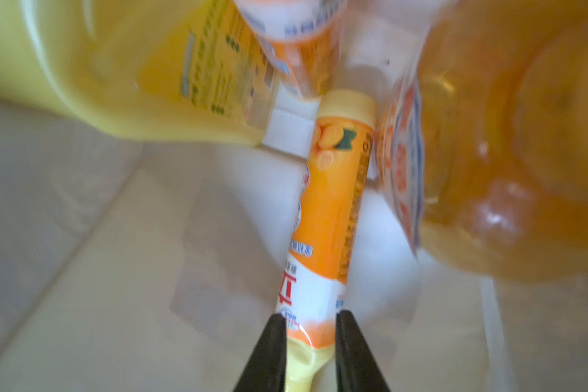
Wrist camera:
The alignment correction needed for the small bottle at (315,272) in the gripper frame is 0.1 inches to the right and 2.4 inches down.
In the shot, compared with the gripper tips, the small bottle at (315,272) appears higher.
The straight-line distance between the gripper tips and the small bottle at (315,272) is 4.2 inches.
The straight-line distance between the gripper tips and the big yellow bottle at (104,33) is 4.2 inches.
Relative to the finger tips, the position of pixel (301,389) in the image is lower.
